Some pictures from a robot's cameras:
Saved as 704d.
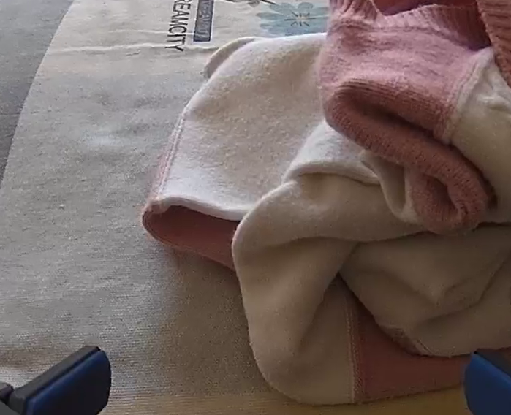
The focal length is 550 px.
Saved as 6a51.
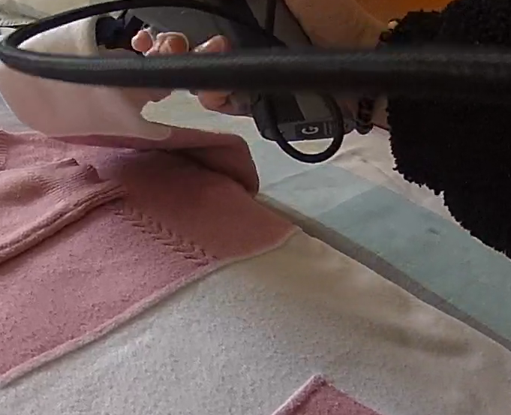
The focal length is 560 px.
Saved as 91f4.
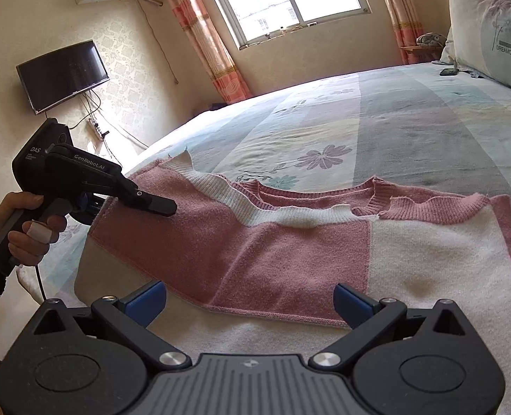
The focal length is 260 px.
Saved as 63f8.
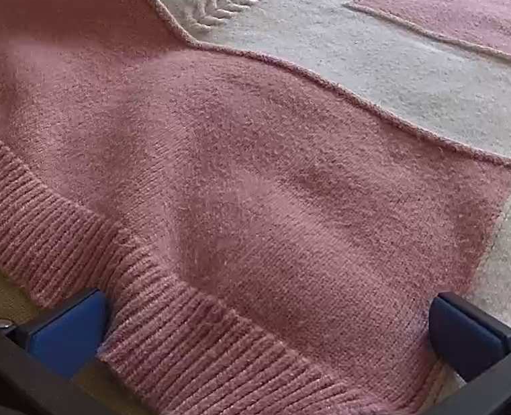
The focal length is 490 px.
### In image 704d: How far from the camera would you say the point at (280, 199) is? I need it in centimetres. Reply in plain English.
As far as I can tell, the point at (280, 199) is 22.6 cm from the camera.

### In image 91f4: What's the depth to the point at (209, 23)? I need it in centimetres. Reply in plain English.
The camera is separated from the point at (209, 23) by 214.9 cm.

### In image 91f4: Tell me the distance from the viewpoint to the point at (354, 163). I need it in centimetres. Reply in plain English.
The distance between the lens and the point at (354, 163) is 42.4 cm.

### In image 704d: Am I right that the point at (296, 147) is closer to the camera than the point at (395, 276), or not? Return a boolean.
False

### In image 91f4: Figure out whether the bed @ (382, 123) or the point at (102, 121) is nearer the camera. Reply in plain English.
Between the bed @ (382, 123) and the point at (102, 121), the nearer to the camera turns out to be the bed @ (382, 123).

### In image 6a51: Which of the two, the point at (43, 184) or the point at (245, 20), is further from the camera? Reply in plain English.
Ranking the point at (43, 184) and the point at (245, 20) by depth, the farther comes out as the point at (43, 184).

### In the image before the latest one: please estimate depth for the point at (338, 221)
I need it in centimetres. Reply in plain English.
From the lens, the point at (338, 221) is about 28.1 cm away.

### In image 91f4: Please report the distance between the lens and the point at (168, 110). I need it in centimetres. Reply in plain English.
The point at (168, 110) has a depth from the camera of 239.0 cm.

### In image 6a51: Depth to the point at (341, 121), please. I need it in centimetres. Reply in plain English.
The photo places the point at (341, 121) at a depth of 27.5 cm.

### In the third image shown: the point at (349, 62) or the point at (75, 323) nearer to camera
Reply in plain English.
Looking at the point at (349, 62) and the point at (75, 323), what sits nearer the lens is the point at (75, 323).

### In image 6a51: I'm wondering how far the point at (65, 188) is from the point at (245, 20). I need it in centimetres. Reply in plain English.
distance from the point at (245, 20) to the point at (65, 188) is roughly 20.3 cm

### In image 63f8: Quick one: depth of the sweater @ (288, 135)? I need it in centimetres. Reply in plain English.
Looking through the camera, the sweater @ (288, 135) is about 20.4 cm away.

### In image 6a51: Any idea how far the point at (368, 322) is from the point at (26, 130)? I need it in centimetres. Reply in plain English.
The point at (26, 130) lies at a distance from the point at (368, 322) of about 37.3 cm.

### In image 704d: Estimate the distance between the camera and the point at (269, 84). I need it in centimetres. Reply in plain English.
The range from the camera to the point at (269, 84) is 28.5 cm.

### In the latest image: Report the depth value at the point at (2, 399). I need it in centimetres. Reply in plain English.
Looking through the camera, the point at (2, 399) is about 7.2 cm away.

